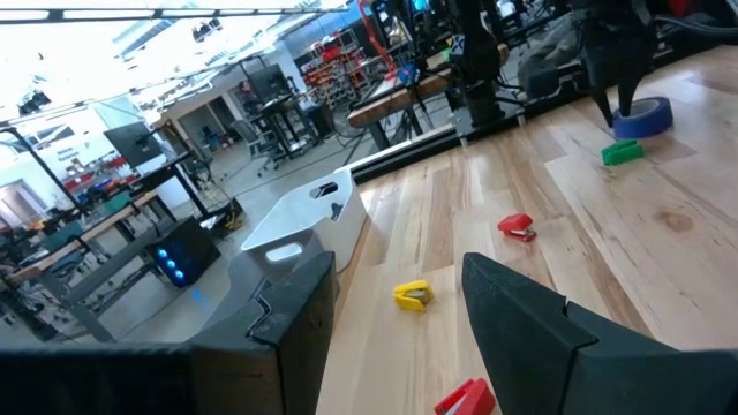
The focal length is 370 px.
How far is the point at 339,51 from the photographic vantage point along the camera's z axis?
4915 mm

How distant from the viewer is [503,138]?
0.666 meters

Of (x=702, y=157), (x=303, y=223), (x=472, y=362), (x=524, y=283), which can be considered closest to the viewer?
(x=524, y=283)

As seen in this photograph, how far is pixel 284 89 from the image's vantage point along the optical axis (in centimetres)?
511.8

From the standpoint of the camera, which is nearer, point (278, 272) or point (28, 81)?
point (278, 272)

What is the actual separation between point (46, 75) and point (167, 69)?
123.7 centimetres

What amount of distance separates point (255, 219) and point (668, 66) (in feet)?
12.104

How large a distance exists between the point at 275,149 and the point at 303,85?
3.131 feet

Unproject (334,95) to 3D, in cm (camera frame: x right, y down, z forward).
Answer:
(-49.9, -158.0, 506.2)

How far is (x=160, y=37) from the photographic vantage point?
4502mm

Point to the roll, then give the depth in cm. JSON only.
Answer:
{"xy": [642, 115], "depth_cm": 44.9}

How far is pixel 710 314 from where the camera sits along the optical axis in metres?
0.242

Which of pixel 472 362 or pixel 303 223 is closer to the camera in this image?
pixel 472 362

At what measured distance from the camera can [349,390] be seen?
33.0cm

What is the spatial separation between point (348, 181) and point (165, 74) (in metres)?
4.970

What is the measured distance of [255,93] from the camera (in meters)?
5.056

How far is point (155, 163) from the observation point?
12.294ft

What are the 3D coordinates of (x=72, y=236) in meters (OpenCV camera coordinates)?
(-2.347, 0.198, 2.892)
